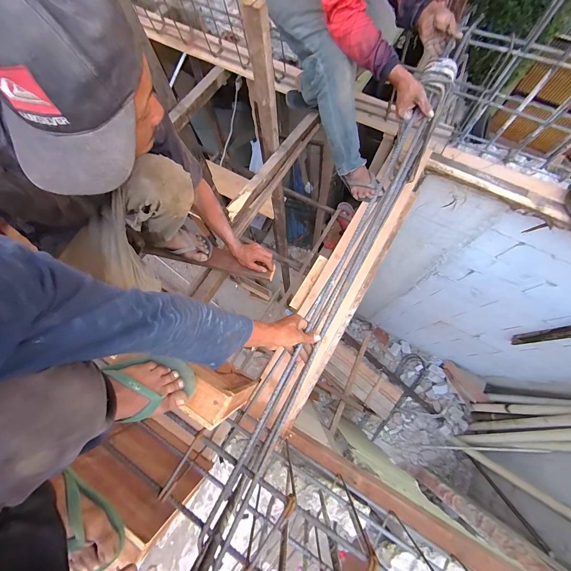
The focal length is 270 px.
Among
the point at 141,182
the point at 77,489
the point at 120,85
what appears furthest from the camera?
the point at 141,182

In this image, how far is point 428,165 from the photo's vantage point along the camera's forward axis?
1.160 m

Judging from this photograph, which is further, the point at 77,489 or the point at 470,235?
the point at 470,235

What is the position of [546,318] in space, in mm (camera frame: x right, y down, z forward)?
(1752, 220, 1837)

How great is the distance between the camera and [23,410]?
6.41 inches

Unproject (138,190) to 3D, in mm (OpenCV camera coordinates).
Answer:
(-323, -210, 603)

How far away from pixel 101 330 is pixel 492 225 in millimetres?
1736

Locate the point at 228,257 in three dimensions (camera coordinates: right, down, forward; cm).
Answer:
(-21.6, -10.4, 103.0)

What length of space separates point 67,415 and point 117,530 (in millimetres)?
451

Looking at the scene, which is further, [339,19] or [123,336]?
[339,19]

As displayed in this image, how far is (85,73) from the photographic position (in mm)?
298

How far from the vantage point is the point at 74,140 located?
0.355 metres

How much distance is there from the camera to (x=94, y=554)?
17.56 inches

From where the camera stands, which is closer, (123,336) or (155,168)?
(123,336)

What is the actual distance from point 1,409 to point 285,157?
1.241 m

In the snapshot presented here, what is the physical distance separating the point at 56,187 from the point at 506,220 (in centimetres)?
169.9

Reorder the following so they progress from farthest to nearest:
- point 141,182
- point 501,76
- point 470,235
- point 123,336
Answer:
point 470,235 > point 501,76 > point 141,182 > point 123,336

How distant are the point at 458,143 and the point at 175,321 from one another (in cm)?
131.0

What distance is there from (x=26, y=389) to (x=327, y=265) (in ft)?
2.996

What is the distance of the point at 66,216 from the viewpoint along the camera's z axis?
0.617m

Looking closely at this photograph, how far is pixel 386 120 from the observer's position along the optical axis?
1.198 metres

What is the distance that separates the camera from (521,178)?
43.79 inches

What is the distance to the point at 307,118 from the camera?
1263 mm
